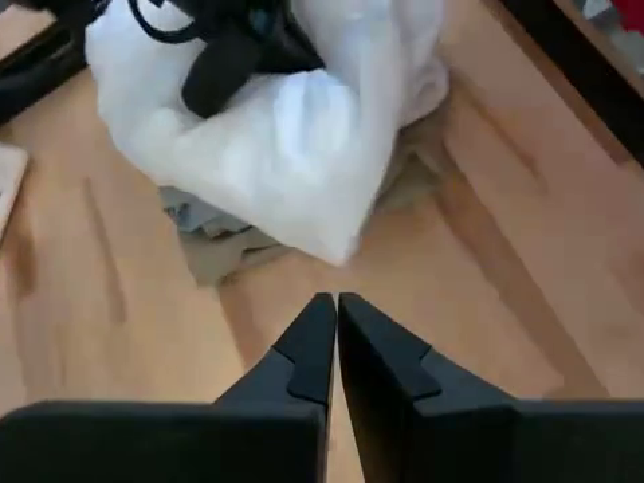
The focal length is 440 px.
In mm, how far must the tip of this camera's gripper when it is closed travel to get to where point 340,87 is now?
196

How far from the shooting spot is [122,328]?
1.328 feet

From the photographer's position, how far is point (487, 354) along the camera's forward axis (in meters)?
0.31

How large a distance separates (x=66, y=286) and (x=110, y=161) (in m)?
0.14

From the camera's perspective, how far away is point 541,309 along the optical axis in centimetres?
31.1

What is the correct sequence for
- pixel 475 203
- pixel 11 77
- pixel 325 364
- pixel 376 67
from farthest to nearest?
pixel 11 77 → pixel 475 203 → pixel 376 67 → pixel 325 364

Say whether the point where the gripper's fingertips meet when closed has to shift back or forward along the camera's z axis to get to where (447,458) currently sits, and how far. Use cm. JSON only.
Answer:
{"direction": "back", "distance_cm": 6.1}

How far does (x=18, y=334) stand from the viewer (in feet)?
1.44

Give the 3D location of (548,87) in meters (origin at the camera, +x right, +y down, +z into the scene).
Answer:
(0.177, -0.121, 0.348)

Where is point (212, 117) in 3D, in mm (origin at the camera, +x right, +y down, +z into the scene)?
(-73, -82, 288)

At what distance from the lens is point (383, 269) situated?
0.35m

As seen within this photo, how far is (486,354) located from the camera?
31.3cm

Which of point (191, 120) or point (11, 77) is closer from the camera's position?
point (191, 120)

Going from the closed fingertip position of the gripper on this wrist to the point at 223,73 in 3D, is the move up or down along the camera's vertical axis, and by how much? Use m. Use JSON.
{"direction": "up", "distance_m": 0.127}

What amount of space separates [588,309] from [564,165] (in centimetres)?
10.6

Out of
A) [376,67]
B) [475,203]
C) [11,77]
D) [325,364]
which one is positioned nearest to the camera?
[325,364]

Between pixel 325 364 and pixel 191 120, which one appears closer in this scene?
pixel 325 364

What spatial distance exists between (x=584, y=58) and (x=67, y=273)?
1.659ft

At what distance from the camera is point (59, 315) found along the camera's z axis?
42.9cm

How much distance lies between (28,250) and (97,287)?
0.368ft

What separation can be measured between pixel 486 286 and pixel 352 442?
152 millimetres

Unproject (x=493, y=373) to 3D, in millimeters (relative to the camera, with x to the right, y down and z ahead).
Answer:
(119, 92, 309)

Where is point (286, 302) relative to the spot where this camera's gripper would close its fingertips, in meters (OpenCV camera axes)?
(-0.036, 0.032, 0.256)

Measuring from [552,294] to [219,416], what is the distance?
0.33 m

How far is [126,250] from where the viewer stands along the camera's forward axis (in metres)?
0.43

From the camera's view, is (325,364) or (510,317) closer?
(325,364)

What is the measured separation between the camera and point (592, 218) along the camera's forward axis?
1.038ft
